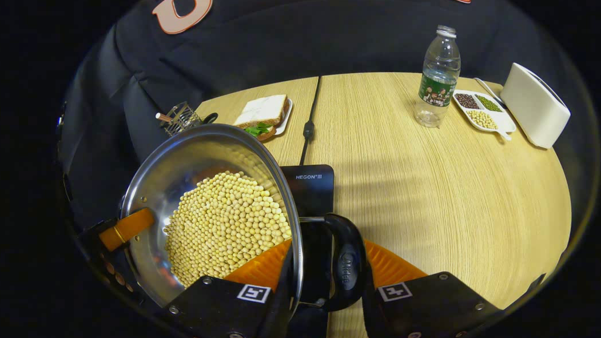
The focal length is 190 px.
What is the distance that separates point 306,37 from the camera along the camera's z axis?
36.2cm

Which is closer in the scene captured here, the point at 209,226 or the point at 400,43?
the point at 209,226

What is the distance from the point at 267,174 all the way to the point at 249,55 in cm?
47.4

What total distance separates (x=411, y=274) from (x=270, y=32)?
584 mm

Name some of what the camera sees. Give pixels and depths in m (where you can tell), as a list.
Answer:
- black glass induction cooktop (312,186)
- pot (212,209): 0.206 m
- pale wooden table (441,191)

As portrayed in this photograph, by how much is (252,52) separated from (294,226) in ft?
1.770

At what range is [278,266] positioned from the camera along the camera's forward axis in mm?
101

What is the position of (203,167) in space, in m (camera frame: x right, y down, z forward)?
(-0.132, -0.001, 0.225)

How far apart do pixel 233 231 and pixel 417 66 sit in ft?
1.954

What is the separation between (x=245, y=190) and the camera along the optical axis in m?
0.207

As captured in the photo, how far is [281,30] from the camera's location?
35.3cm

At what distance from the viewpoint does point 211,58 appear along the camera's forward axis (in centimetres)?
43.5

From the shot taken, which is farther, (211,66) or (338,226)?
(211,66)

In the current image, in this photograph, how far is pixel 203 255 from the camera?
0.564 feet

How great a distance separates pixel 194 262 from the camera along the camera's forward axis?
17.0 cm

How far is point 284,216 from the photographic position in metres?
0.173

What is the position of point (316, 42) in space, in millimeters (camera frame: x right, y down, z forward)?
(30, -373, 370)

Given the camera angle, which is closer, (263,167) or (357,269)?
(357,269)
